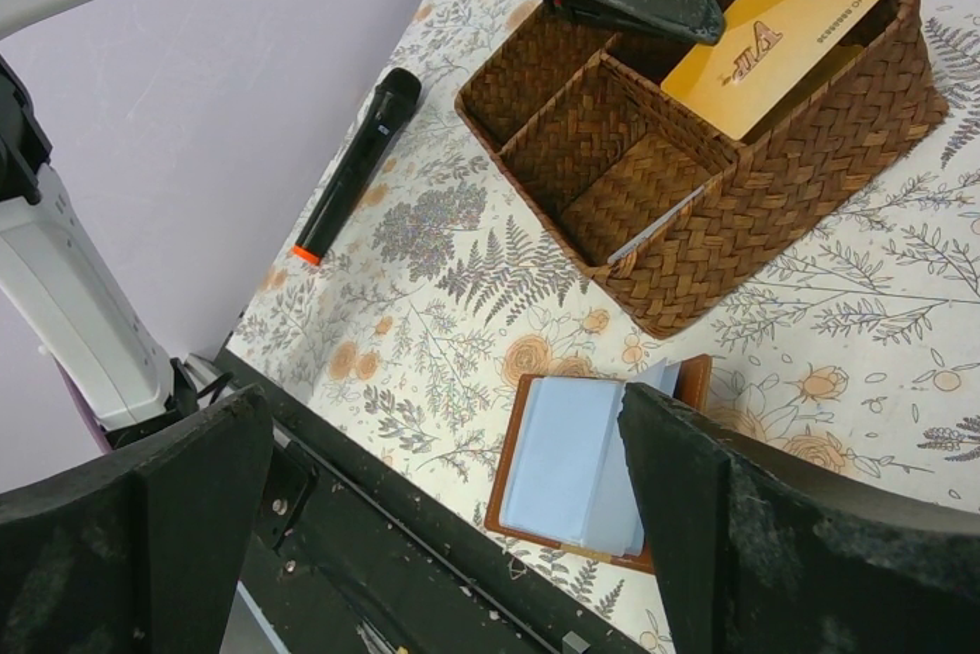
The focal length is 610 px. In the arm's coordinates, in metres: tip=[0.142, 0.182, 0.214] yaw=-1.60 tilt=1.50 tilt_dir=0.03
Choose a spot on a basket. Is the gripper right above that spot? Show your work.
Basket: at (602, 148)
Spot straight below the gripper: (748, 555)
Gap right in the image ≈ -0.019 m
Gap up in the image ≈ 0.280 m
Image right, in the arm's axes = (cos(yaw), sin(yaw)) = (cos(-1.60), sin(-1.60)) = (-0.029, -1.000)
Image up, in the arm's axes = (-sin(yaw), cos(yaw)) = (1.000, -0.029)
Move = gap right × image right + gap up × image up = -0.019 × (-0.029, -1.000) + 0.280 × (1.000, -0.029) = (0.281, 0.011) m
Goal = tip + move = (0.142, 0.182) + (0.281, 0.011) = (0.423, 0.193) m
Length of the move = √(0.281² + 0.011²) = 0.281 m
Lined up (within 0.02 m)? 0.281 ≥ 0.02, so no
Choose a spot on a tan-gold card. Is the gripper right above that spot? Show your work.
Tan-gold card: at (792, 14)
Spot straight below the gripper: (748, 555)
Gap right in the image ≈ 0.110 m
Gap up in the image ≈ 0.211 m
Image right, in the arm's axes = (cos(yaw), sin(yaw)) = (cos(-1.60), sin(-1.60)) = (-0.029, -1.000)
Image up, in the arm's axes = (-sin(yaw), cos(yaw)) = (1.000, -0.029)
Move = gap right × image right + gap up × image up = 0.110 × (-0.029, -1.000) + 0.211 × (1.000, -0.029) = (0.208, -0.116) m
Goal = tip + move = (0.142, 0.182) + (0.208, -0.116) = (0.350, 0.066) m
Length of the move = √(0.208² + (-0.116)²) = 0.238 m
Lined up (within 0.02 m)? 0.238 ≥ 0.02, so no
